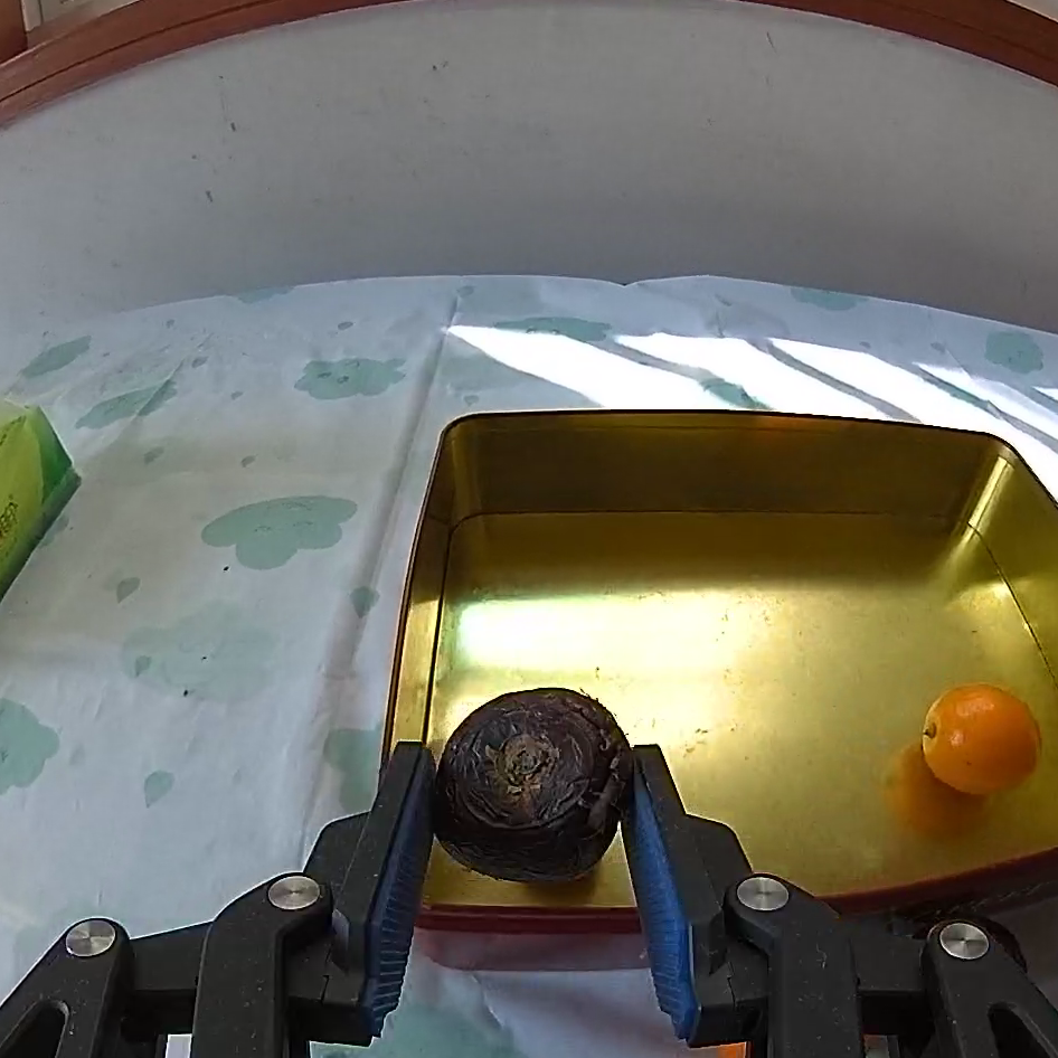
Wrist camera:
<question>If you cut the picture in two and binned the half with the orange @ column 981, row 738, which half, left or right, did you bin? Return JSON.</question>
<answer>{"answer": "right"}</answer>
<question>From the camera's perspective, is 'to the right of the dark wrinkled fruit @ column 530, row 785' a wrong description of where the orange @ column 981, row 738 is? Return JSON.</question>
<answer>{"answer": "no"}</answer>
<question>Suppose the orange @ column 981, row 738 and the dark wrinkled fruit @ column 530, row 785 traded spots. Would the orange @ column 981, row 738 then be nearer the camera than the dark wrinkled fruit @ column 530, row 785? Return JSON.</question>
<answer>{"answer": "yes"}</answer>
